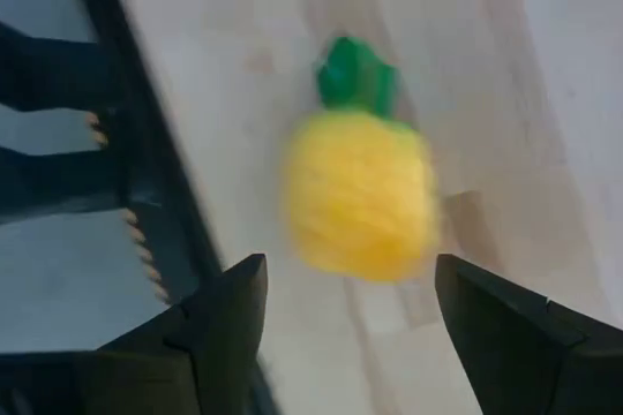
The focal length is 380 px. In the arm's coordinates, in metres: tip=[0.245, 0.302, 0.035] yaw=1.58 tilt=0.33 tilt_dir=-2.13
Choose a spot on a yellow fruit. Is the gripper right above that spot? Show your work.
Yellow fruit: at (359, 196)
Where the gripper would land: (369, 257)
Offset right in the image ~ -0.003 m
Offset up in the image ~ 0.020 m
Image right, in the arm's axes = (cos(yaw), sin(yaw)) = (cos(1.58), sin(1.58)) = (-0.009, 1.000)
Image up, in the arm's axes = (-sin(yaw), cos(yaw)) = (-1.000, -0.009)
Move = offset right * image right + offset up * image up = -0.003 * (-0.009, 1.000) + 0.020 * (-1.000, -0.009) = (-0.020, -0.003) m
Goal = tip + move = (0.245, 0.302) + (-0.020, -0.003) = (0.225, 0.299) m
Distance to move = sqrt((-0.020)**2 + (-0.003)**2) = 0.02022 m
Lined up (within 0.02 m)? 0.02022 >= 0.02, so no
